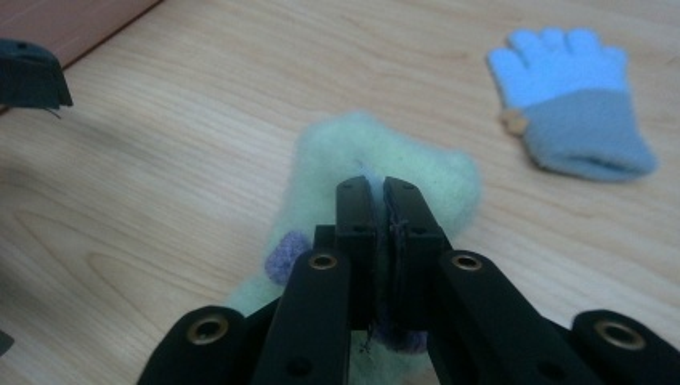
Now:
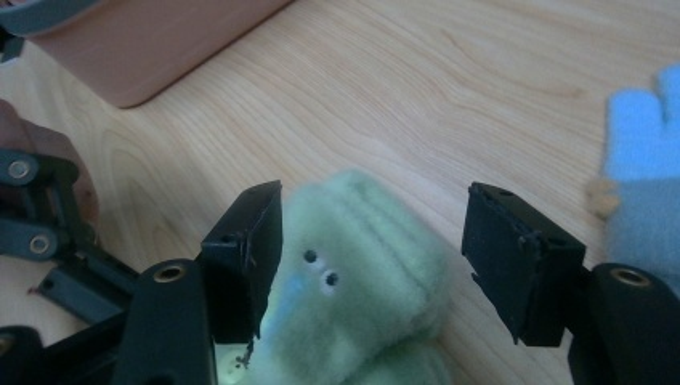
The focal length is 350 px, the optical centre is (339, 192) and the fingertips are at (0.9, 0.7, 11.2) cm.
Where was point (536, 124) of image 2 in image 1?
[447, 80]
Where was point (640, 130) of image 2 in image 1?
[517, 73]
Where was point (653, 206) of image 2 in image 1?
[550, 118]
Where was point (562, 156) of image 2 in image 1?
[474, 100]
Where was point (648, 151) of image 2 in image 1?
[528, 86]
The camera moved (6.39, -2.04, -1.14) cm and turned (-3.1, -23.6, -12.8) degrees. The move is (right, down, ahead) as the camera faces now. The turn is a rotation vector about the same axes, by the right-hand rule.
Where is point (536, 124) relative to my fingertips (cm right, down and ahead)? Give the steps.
Match in image 1: (447, 80)
Lens distortion: small
With the camera's turn undone = (447, 80) rotated by (3.1, 23.6, 12.8) degrees = (680, 78)
Parallax in x = 680 - 536 = 144 px
Pixels from centre = 680 - 339 = 341 px
Depth = (focal length * move right - pixels from centre * move ahead) / parallax = (350 * 6.39 - 341 * (-1.14)) / 144 = (2236.5 - (-388.74)) / 144 = 2625.24 / 144 = 18.2 cm
Right of the camera = (x - centre x) * depth / focal length = (536 - 339) * 18.2 / 350 = 10.2 cm
Down from the camera = (y - centre y) * depth / focal length = (124 - 192) * 18.2 / 350 = -3.5 cm
From the fingertips = (right, down, depth) - fingertips = (10.2, -3.5, 18.2) - (0.9, 0.7, 11.2) = (9.3, -4.2, 7.0) cm
Between the fingers? no
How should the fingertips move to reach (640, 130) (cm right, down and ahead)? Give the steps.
Match in image 1: (517, 73)
Lens distortion: small
With the camera's turn undone = (517, 73) rotated by (3.1, 23.6, 12.8) degrees = (813, 78)
Parallax in x = 813 - 640 = 173 px
Pixels from centre = 813 - 339 = 474 px
Depth = (focal length * move right - pixels from centre * move ahead) / parallax = (350 * 6.39 - 474 * (-1.14)) / 173 = (2236.5 - (-540.36)) / 173 = 2776.86 / 173 = 16.1 cm
Right of the camera: about 14.0 cm
Down from the camera: about -2.9 cm
From the fingertips = (right, down, depth) - fingertips = (14.0, -2.9, 16.1) - (0.9, 0.7, 11.2) = (13.1, -3.6, 4.9) cm
Between the fingers? no
